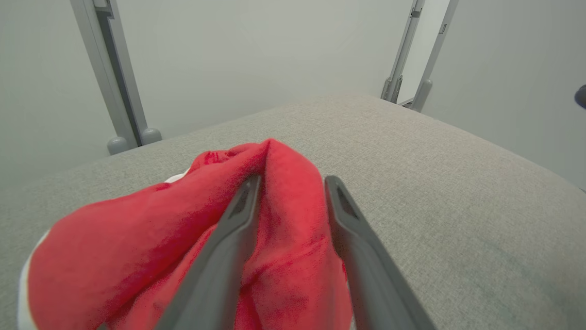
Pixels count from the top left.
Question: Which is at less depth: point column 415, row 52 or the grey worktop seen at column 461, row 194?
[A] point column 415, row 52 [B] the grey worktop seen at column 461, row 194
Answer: [B] the grey worktop seen at column 461, row 194

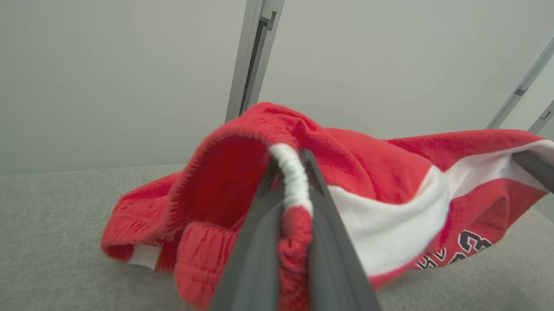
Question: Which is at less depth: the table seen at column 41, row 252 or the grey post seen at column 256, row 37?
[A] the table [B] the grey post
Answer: [A] the table

